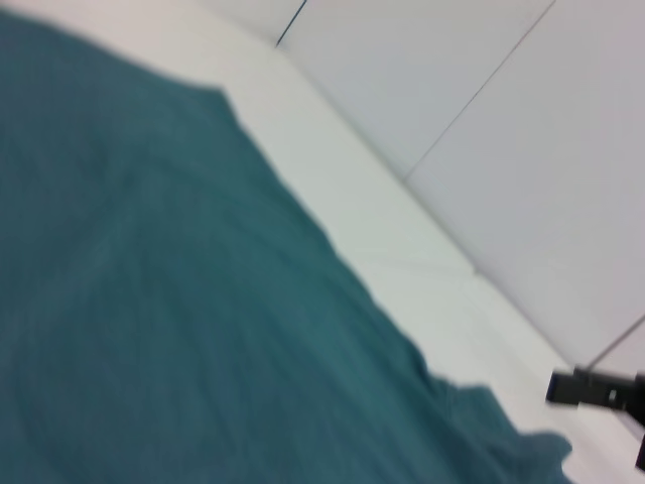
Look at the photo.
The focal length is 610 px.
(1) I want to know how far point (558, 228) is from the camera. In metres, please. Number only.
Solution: 0.851
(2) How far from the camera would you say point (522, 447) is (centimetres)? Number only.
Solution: 52.0
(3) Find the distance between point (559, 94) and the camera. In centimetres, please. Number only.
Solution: 86.5
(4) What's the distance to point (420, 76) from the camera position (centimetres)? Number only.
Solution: 100.3
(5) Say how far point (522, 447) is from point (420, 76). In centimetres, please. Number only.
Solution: 65.7
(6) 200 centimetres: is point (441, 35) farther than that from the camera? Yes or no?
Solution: No.
